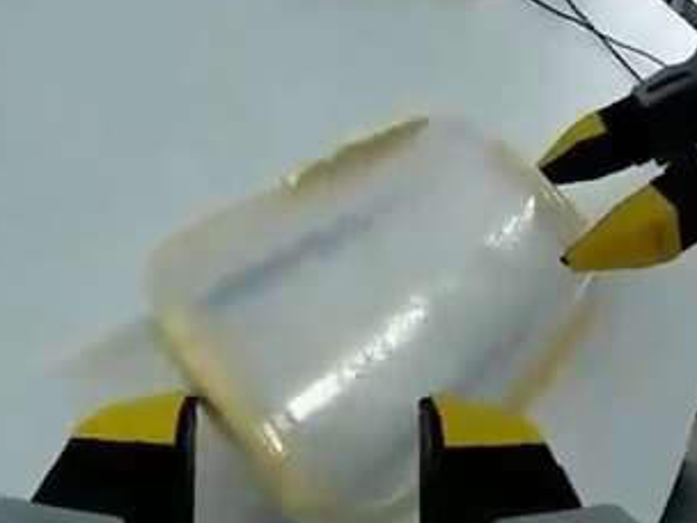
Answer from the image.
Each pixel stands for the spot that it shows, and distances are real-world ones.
Estimate the distance that separates point (677,368) and point (273,301).
around 297 mm
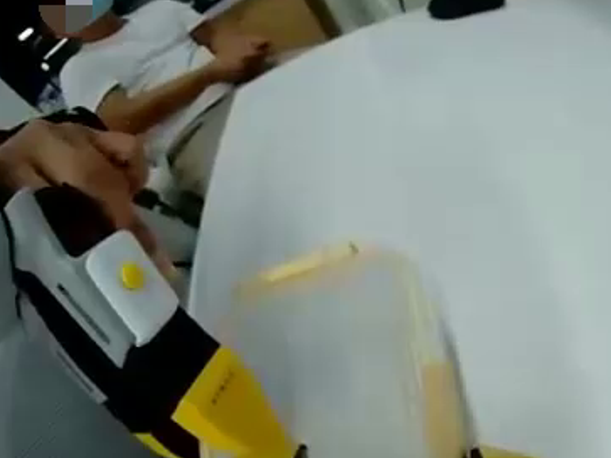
Estimate the distance that separates the container at (340,389) and the seated person at (164,53).
around 963 mm
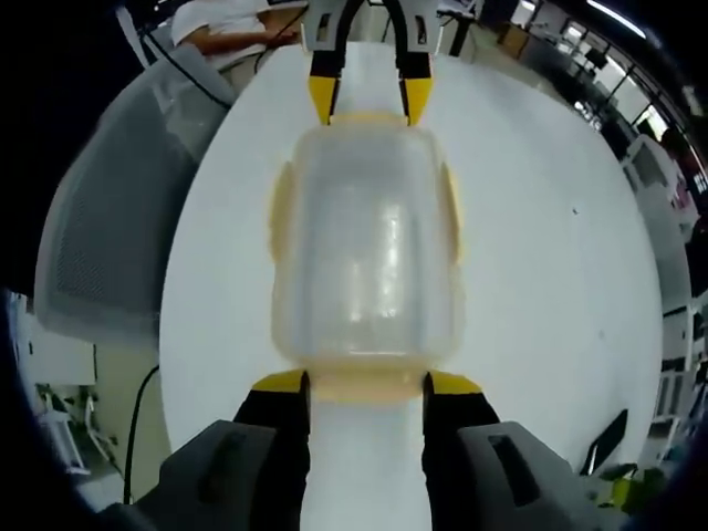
Estimate the distance that separates point (292,104) and the container at (365,243).
around 271 mm
